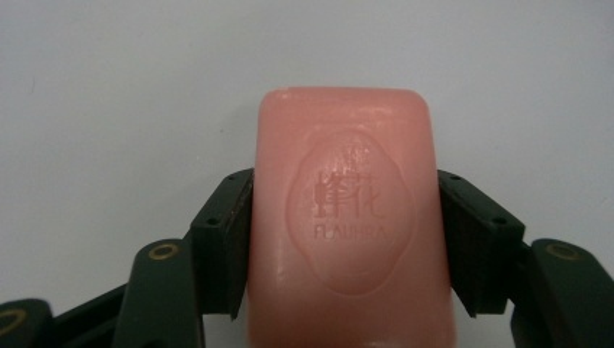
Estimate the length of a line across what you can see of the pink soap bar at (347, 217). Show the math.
Physical size ≈ 4.6 cm
Endpoints: (252, 217), (440, 217)
Apparent size = 440 - 252 = 188 px
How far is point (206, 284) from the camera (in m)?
0.068
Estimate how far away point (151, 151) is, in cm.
11.8
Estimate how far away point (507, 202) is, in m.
0.111
